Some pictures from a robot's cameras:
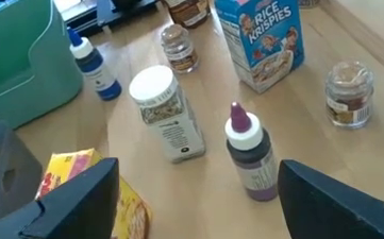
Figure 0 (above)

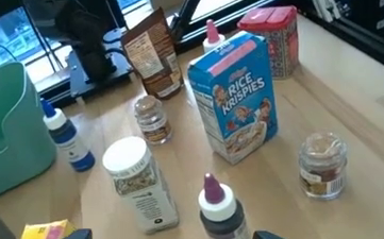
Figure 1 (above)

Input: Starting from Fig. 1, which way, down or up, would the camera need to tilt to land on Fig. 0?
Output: down
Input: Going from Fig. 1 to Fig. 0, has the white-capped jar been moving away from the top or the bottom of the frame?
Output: the bottom
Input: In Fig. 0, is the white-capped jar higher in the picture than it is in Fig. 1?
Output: yes
